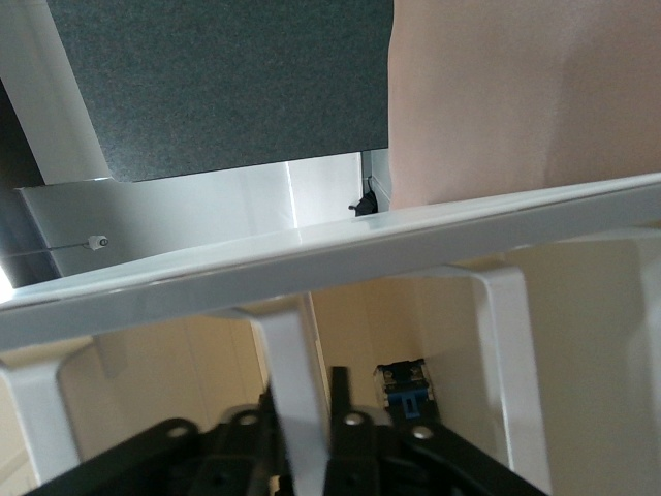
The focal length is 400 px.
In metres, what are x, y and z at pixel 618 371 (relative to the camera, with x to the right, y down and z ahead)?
(0.122, 0.051, 0.170)

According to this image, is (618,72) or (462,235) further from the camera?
(618,72)

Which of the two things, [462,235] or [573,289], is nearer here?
[462,235]

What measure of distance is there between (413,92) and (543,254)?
30.2 cm

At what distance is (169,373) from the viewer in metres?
0.156

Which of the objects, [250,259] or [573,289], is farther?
[573,289]

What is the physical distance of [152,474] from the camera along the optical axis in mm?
98

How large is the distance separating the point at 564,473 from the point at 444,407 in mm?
81

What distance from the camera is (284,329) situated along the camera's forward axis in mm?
111

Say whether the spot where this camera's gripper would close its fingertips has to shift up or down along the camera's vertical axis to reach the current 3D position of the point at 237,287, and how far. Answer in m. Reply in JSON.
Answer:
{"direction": "up", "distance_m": 0.053}

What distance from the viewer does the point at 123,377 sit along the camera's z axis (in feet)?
0.418

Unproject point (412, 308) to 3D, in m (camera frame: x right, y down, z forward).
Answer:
(0.050, 0.035, 0.253)

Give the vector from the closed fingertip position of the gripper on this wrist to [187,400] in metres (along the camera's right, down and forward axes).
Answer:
(-0.050, -0.001, 0.000)

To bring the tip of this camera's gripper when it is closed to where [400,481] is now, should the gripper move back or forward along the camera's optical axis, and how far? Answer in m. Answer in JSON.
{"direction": "back", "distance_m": 0.055}

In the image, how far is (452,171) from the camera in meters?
0.367

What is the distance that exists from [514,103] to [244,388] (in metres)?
0.253

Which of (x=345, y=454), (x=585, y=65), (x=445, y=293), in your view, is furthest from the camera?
(x=585, y=65)

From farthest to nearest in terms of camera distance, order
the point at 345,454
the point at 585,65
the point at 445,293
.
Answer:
1. the point at 585,65
2. the point at 445,293
3. the point at 345,454

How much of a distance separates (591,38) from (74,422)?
0.842 ft

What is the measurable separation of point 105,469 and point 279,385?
0.149 ft

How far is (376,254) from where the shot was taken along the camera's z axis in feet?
0.352

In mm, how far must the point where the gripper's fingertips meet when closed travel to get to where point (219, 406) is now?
60

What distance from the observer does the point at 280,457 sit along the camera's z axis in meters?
0.119

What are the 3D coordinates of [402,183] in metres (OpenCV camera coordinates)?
(0.091, -0.091, 0.530)

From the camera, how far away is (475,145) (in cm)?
31.8

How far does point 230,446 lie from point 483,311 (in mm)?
84

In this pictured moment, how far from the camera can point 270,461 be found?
0.384ft
